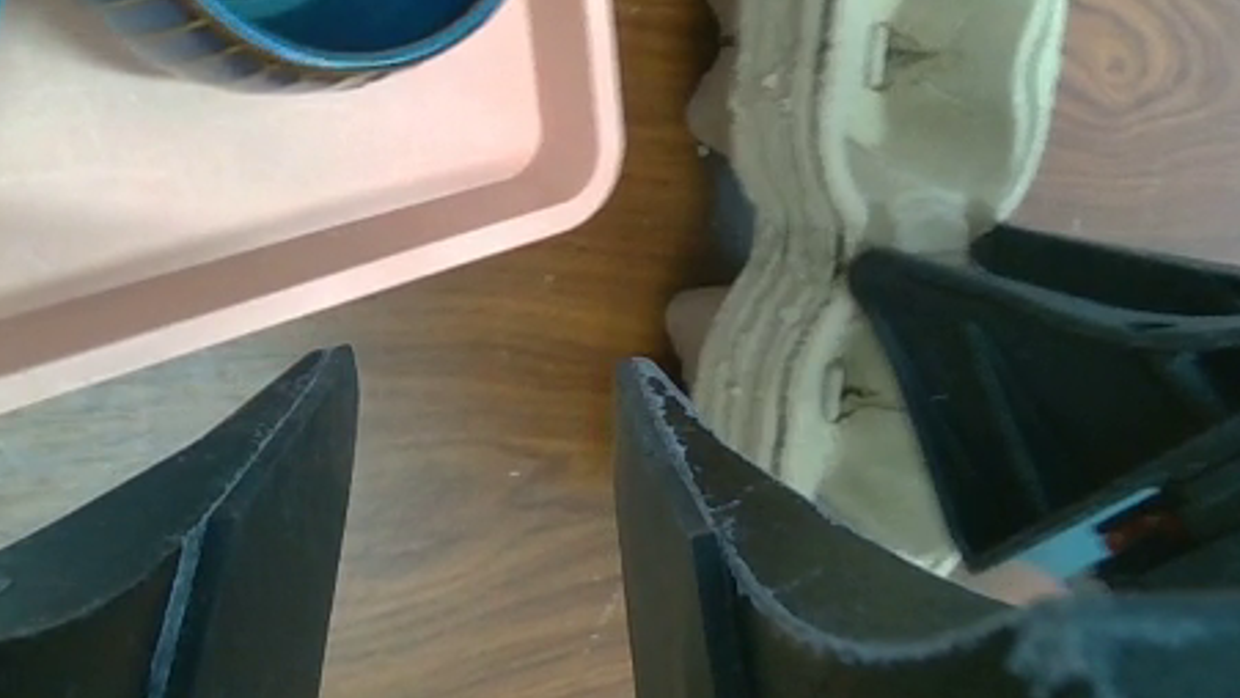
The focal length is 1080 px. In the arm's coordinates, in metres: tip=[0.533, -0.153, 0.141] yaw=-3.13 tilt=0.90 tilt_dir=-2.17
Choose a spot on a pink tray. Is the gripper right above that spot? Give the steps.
Pink tray: at (122, 215)
Going straight down, the gripper lands at: (216, 254)
Offset right in the picture ≈ -0.018 m
Offset up in the picture ≈ 0.009 m
Picture right, in the arm's axes = (cos(yaw), sin(yaw)) = (cos(-3.13), sin(-3.13)) = (-1.000, -0.012)
Picture up, in the arm's axes = (-sin(yaw), cos(yaw)) = (0.012, -1.000)
Move = offset right · picture right + offset up · picture up = -0.018 · (-1.000, -0.012) + 0.009 · (0.012, -1.000) = (0.018, -0.009) m
New position = tip + move = (0.533, -0.153) + (0.018, -0.009) = (0.551, -0.162) m
Length of the move = √(0.018² + (-0.009)²) = 0.02012 m
Lined up (within 0.02 m)? 0.02012 ≥ 0.02, so no
